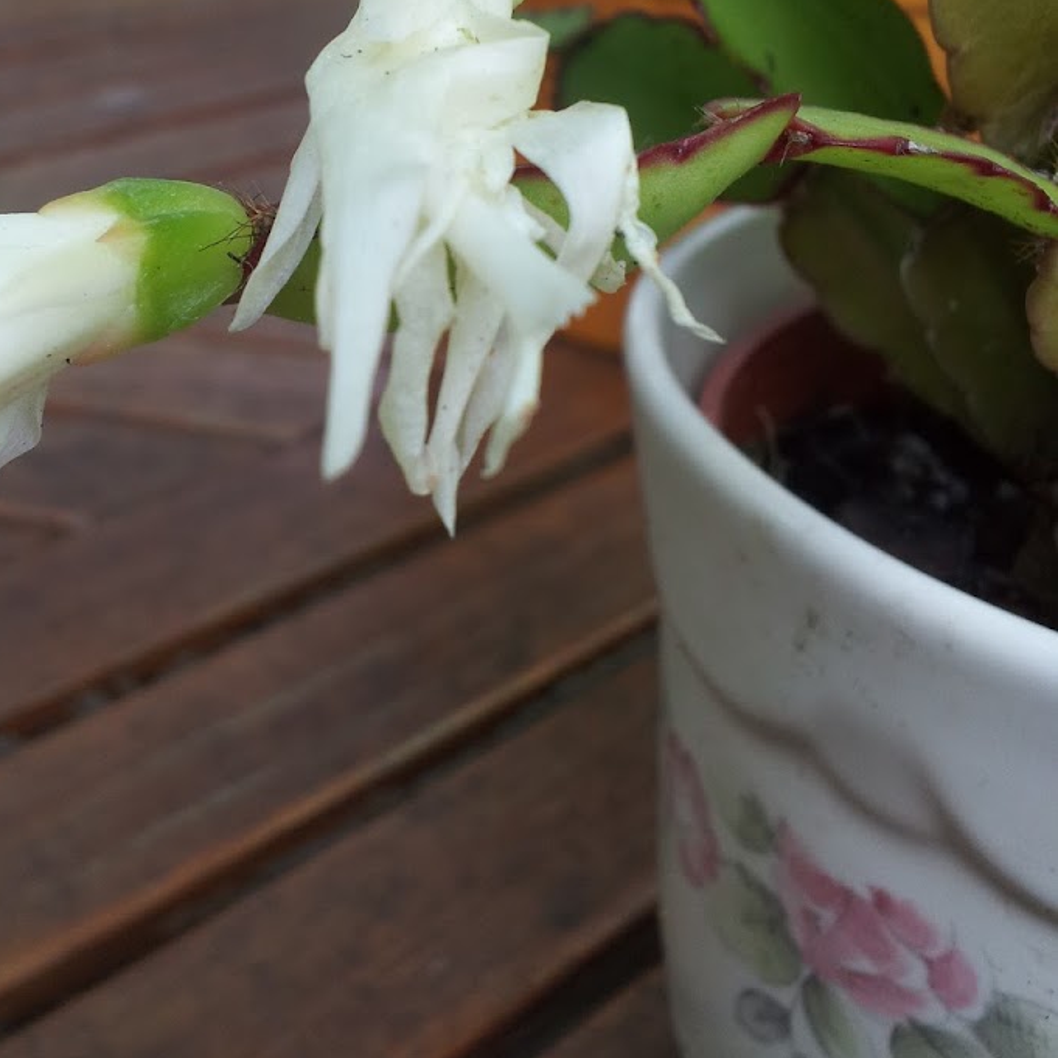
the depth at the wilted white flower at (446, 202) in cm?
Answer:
approx. 19.4 centimeters
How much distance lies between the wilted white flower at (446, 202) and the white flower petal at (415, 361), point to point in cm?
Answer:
approx. 1.3 centimeters
